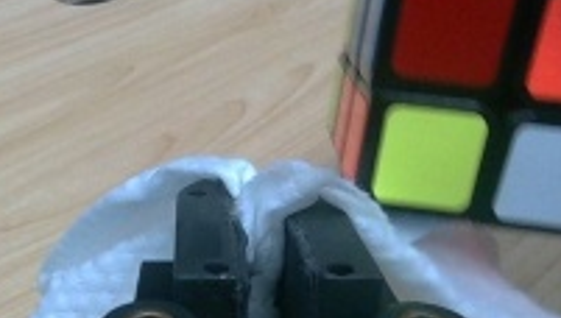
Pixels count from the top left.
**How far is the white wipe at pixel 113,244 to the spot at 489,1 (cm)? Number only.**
7.6

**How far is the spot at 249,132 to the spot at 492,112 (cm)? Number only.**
18.5

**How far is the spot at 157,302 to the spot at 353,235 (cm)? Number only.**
3.0

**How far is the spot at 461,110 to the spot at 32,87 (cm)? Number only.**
25.2

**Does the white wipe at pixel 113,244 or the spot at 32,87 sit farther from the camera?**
spot at 32,87

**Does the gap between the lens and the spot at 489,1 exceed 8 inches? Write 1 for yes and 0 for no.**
0

